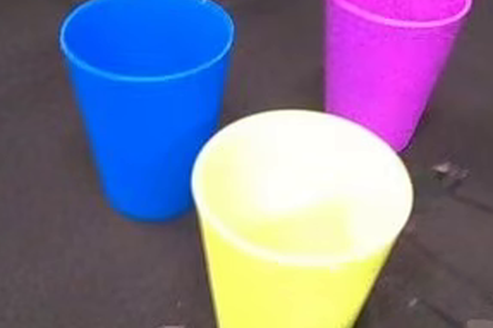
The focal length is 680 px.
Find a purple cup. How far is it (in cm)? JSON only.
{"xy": [394, 45], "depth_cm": 28.0}
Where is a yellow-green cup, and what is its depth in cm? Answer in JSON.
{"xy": [296, 241], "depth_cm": 23.9}
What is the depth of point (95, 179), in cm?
30.6
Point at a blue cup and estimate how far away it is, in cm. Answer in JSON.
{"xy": [150, 97], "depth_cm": 23.3}
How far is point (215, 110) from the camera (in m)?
0.265
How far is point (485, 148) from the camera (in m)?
0.345
